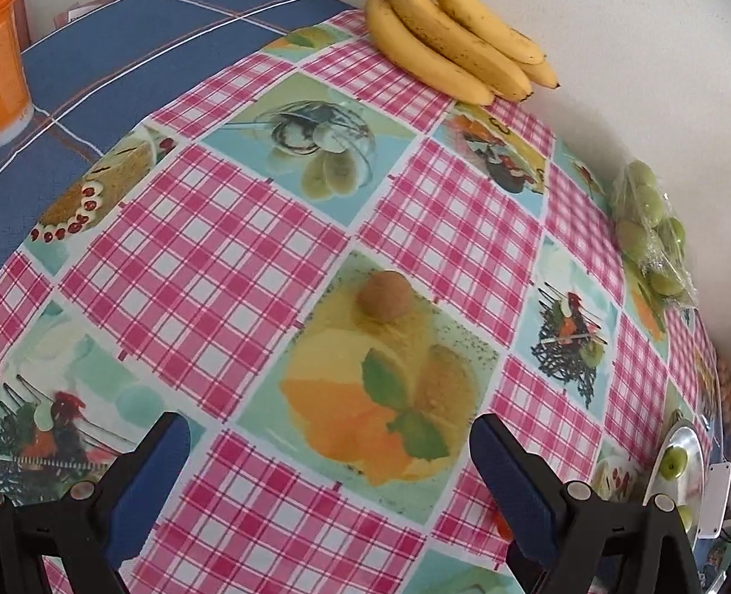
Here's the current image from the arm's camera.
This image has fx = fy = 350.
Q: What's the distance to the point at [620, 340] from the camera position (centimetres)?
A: 27.1 cm.
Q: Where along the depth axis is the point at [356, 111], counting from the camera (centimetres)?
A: 25.1 cm.
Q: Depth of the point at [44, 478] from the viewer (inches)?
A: 3.9 in.
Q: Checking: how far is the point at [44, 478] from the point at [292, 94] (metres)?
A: 0.300 m.
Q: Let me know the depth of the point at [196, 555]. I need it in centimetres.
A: 11.7 cm.
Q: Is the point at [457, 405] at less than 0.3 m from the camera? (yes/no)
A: Yes.
